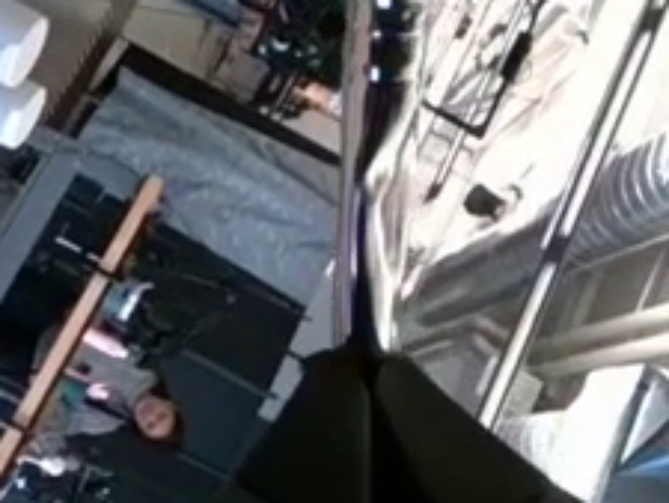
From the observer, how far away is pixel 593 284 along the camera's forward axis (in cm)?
468.7

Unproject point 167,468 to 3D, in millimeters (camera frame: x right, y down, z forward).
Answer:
(-686, 887, 3936)

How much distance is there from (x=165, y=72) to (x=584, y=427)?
3.034 m

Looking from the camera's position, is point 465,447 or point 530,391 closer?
point 465,447

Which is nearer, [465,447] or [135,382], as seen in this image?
[465,447]

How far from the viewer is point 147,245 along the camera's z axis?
10.957 ft

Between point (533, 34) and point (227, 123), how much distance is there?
1.785 m

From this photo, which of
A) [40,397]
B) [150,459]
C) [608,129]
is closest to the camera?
[40,397]

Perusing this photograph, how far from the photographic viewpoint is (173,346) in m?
3.861

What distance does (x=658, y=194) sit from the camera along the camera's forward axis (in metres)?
4.190

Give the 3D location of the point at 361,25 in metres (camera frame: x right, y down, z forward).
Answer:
(0.002, -0.021, 0.088)

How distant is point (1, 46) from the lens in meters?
0.313

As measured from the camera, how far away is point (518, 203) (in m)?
4.599

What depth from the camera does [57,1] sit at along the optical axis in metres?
3.976

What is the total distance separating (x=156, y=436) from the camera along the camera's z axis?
3.873 metres

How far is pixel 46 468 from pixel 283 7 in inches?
74.97

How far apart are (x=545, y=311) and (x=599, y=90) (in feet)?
3.496

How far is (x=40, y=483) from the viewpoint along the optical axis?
3.265 metres

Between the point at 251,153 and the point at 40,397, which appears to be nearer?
the point at 40,397

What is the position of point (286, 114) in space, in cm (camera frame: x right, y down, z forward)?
(-27.7, -77.4, 545.2)

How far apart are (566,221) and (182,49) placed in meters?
2.419

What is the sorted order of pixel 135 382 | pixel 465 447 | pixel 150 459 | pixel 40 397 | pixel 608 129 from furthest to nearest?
1. pixel 608 129
2. pixel 150 459
3. pixel 135 382
4. pixel 40 397
5. pixel 465 447

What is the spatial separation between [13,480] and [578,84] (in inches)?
120.44
